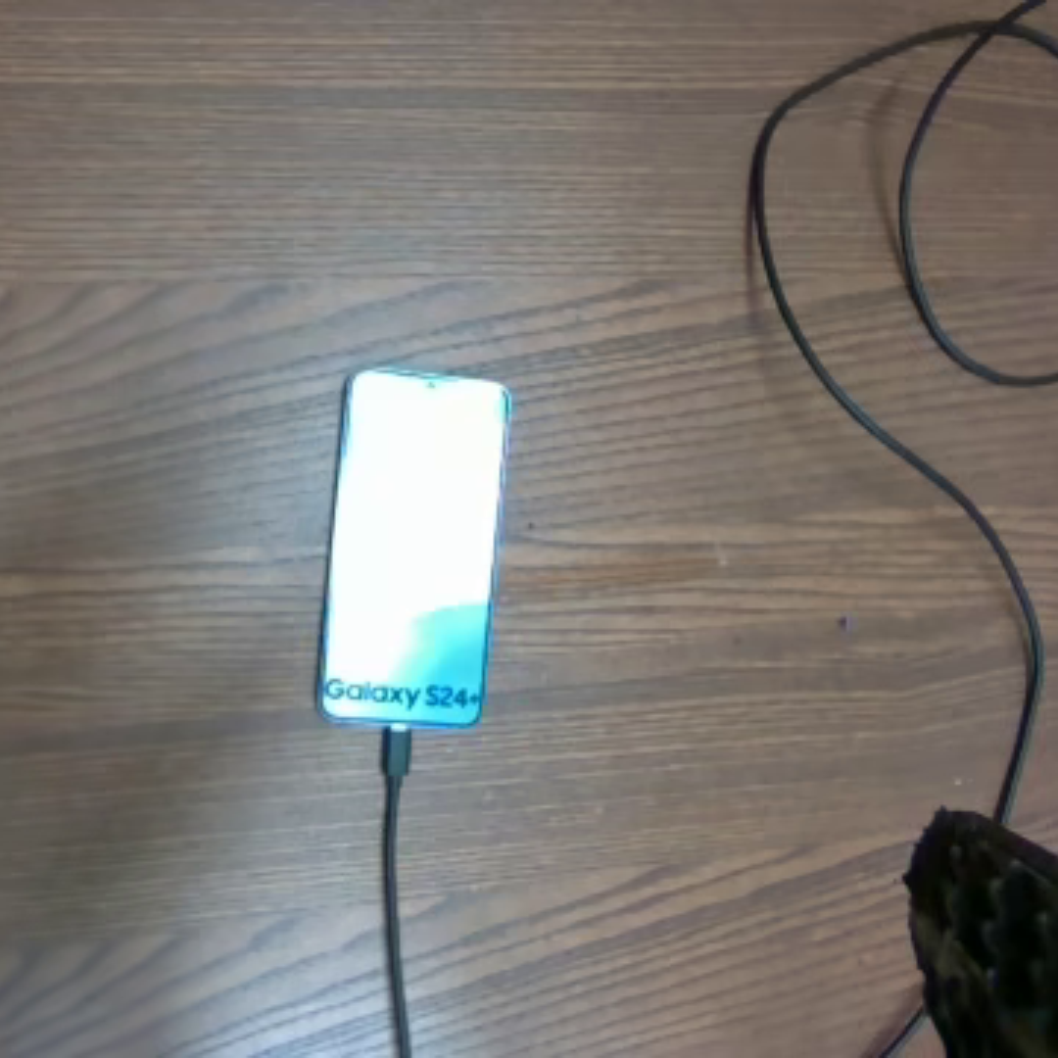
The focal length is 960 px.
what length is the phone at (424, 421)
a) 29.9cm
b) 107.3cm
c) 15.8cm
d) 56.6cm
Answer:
c)
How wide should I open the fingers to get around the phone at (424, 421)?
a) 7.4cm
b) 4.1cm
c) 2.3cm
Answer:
a)
